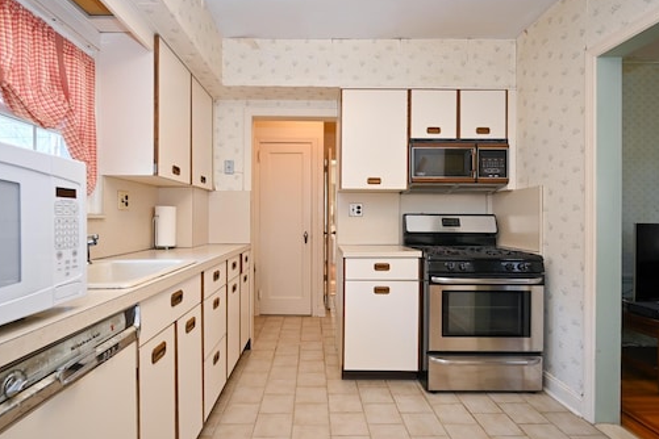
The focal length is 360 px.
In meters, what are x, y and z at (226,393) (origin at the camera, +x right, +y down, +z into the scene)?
(-0.65, 1.09, 2.20)

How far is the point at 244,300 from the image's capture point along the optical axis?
8.96 ft

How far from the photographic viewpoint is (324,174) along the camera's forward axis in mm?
4175

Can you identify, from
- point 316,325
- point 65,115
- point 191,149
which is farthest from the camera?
point 316,325

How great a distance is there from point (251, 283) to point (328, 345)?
2.80 ft

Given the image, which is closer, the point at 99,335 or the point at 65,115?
the point at 99,335

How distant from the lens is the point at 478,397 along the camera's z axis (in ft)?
7.50

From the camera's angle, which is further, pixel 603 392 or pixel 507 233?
pixel 507 233

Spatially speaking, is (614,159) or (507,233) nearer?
(614,159)

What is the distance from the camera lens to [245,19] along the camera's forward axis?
96.6 inches

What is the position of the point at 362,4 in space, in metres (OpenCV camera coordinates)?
(0.21, -1.38, 2.29)

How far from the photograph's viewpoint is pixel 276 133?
4.02 meters

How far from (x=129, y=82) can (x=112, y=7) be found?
436 mm

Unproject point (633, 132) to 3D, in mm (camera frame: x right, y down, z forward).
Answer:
(2452, -709, 2975)

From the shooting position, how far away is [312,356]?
9.30 feet

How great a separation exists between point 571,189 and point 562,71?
29.4 inches

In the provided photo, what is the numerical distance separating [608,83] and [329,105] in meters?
1.89

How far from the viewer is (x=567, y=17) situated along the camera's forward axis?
7.26 ft

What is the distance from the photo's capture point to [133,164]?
1.88 meters

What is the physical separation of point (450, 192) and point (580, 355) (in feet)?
4.66

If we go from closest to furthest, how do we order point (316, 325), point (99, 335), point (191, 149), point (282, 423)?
point (99, 335) → point (282, 423) → point (191, 149) → point (316, 325)

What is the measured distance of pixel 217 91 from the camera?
284 centimetres

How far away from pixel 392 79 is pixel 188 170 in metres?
1.65
